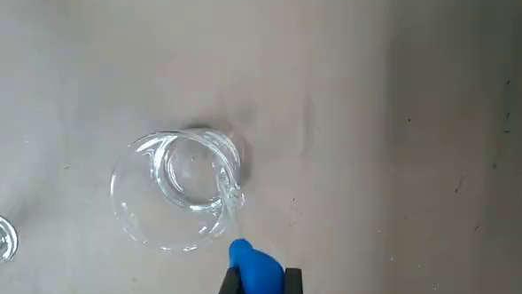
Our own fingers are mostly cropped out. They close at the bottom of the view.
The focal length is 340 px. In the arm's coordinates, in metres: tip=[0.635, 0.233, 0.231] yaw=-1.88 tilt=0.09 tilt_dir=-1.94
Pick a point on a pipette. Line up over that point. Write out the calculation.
Pipette: at (255, 290)
Where the gripper would land: (266, 284)
Gap right in the image: about -0.004 m
Gap up in the image: about 0.006 m
Image right, in the arm's axes = (cos(yaw), sin(yaw)) = (cos(-1.88), sin(-1.88)) = (-0.304, -0.953)
Image up, in the arm's axes = (-sin(yaw), cos(yaw)) = (0.953, -0.304)
Move = gap right * image right + gap up * image up = -0.004 * (-0.304, -0.953) + 0.006 * (0.953, -0.304) = (0.007, 0.002) m
Target = tip + move = (0.635, 0.233) + (0.007, 0.002) = (0.642, 0.235) m
Length of the move = sqrt(0.007^2 + 0.002^2) = 0.007 m
Lined up already (within 0.02 m)? 0.007 < 0.02, so yes
